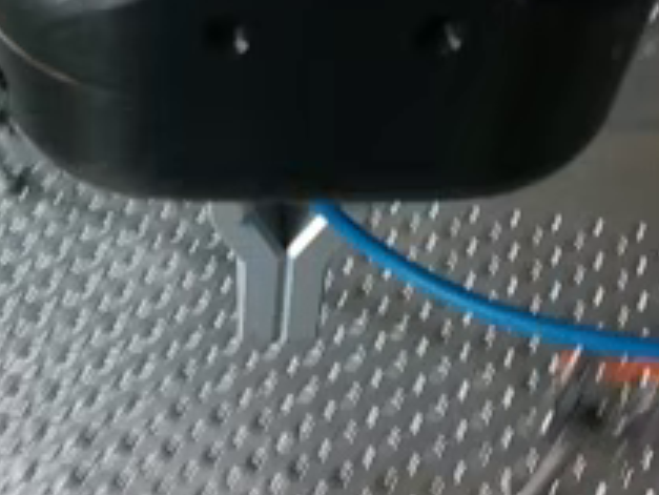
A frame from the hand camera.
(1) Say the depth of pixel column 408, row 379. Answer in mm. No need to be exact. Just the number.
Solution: 462
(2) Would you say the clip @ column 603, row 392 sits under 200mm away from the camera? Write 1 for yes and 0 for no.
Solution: 0
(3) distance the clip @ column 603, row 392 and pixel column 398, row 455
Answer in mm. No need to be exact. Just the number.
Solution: 100
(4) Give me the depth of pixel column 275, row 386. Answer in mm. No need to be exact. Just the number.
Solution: 459
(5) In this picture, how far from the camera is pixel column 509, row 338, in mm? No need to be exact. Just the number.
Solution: 475
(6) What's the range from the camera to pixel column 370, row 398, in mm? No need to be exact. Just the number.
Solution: 457
